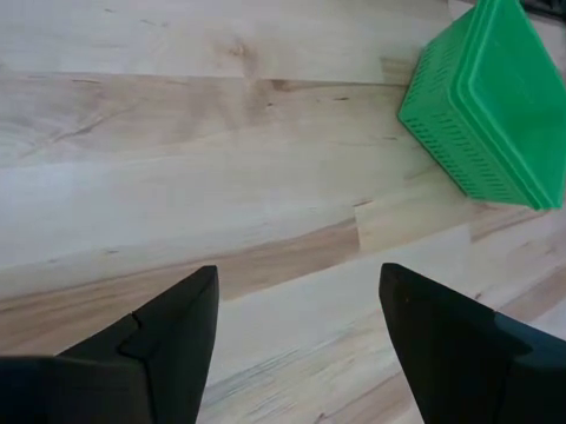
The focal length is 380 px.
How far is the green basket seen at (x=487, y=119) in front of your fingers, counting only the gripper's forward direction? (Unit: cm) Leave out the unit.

17.7

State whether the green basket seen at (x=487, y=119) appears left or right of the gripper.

right

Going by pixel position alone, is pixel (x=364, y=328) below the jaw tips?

yes

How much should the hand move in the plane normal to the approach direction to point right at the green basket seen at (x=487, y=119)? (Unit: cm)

right 14.6, then up 2.8

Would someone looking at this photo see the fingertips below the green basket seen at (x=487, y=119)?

yes

